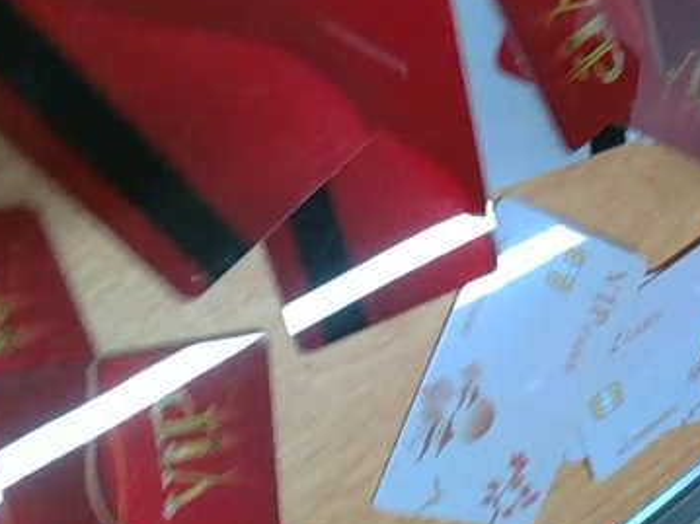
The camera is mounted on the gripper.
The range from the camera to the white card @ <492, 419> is 20.5 cm.
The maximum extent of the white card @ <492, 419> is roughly 8.5 cm.
